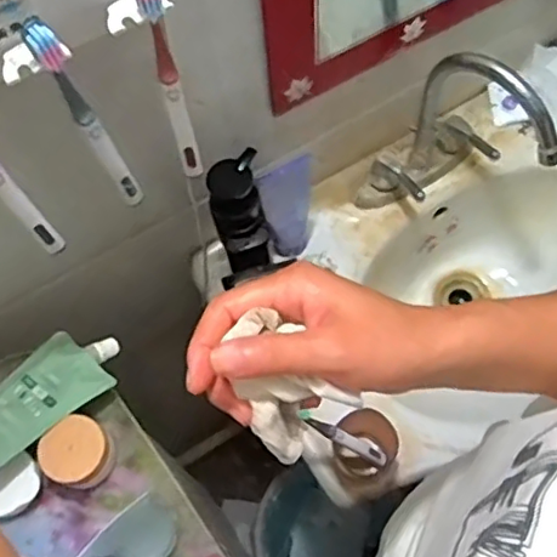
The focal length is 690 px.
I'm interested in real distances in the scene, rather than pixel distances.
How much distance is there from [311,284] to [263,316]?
29 millimetres

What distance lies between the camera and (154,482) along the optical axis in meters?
0.614

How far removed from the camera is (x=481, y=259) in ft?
3.153

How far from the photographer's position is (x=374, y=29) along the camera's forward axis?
2.218 feet

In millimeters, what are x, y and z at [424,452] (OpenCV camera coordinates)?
(158, 187, 752)

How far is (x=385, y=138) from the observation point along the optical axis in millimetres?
864

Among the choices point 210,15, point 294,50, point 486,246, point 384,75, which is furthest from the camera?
point 486,246

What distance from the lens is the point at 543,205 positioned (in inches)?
35.36

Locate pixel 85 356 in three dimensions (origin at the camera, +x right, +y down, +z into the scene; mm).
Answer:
(-175, 70, 646)

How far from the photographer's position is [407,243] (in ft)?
2.932

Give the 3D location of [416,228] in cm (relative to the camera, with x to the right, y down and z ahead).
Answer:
(17.8, -6.4, 88.0)

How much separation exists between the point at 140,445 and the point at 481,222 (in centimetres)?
54.2

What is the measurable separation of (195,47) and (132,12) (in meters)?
0.183

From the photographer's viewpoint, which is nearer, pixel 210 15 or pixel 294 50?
pixel 210 15

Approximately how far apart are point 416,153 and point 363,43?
7.49 inches

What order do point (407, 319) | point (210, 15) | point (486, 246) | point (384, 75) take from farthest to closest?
point (486, 246) > point (384, 75) > point (210, 15) > point (407, 319)

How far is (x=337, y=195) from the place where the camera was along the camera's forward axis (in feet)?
2.841

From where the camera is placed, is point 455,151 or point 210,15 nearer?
point 210,15

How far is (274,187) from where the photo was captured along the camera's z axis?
0.724 metres

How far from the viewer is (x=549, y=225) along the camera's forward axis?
2.995 feet

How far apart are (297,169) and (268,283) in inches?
14.77

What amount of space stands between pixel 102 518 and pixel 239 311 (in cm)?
34.5

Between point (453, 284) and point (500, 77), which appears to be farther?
point (453, 284)
